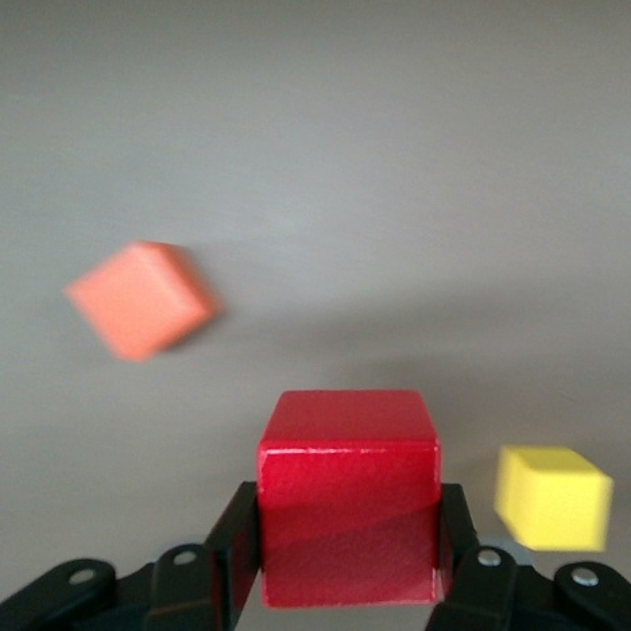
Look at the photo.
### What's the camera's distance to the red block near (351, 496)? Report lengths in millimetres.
about 145 millimetres

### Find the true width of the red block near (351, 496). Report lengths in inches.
about 2.0 inches

